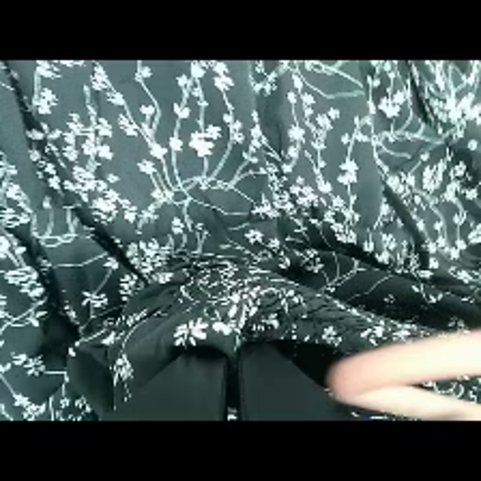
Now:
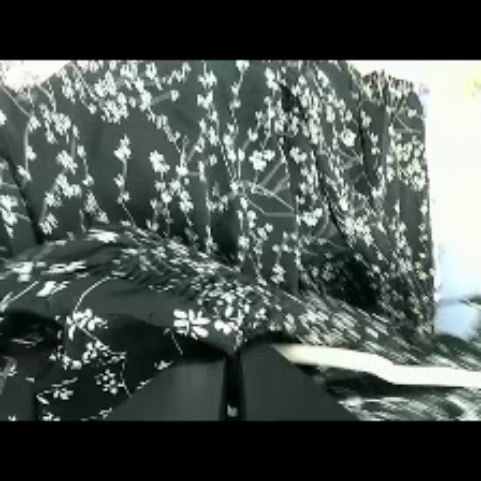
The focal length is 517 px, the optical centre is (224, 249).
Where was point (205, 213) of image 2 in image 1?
[252, 94]
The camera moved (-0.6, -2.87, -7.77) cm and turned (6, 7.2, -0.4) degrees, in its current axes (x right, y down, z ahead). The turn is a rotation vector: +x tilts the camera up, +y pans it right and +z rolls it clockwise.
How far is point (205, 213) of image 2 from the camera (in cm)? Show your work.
Match in image 1: (252, 94)
Lens distortion: small
Corrected for the turn = (252, 94) rotated by (-6, -7.2, 0.4) degrees = (188, 151)
Parallax in y = 151 − 213 = -62 px
Pixels from centre = 151 − 249 = -98 px
Depth = (focal length × move down − pixels from centre × move ahead) / parallax = (517 × (-2.87) − (-98) × (-7.77)) / (-62) = (-1483.79 − 761.46) / (-62) = -2245.25 / (-62) = 36.2 cm
